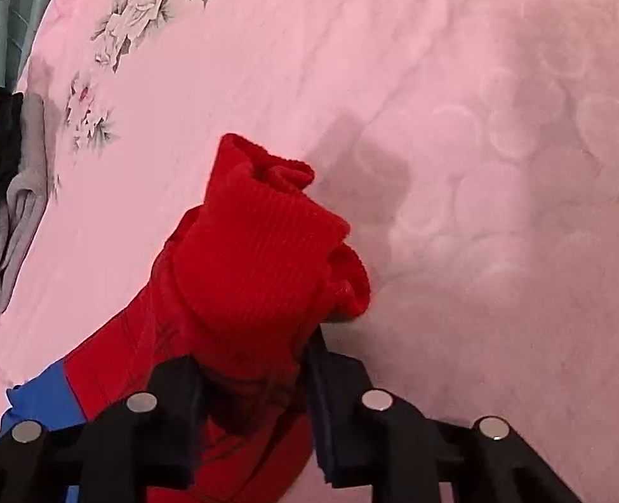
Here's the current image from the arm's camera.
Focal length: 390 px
The picture puts the spot at pixel (82, 199) at a depth of 29.6 cm.
distance from the spot at pixel (91, 35) to the spot at pixel (126, 418) is roughly 45.4 cm
The z-distance from the camera to the spot at pixel (2, 224) is 35.6 cm.
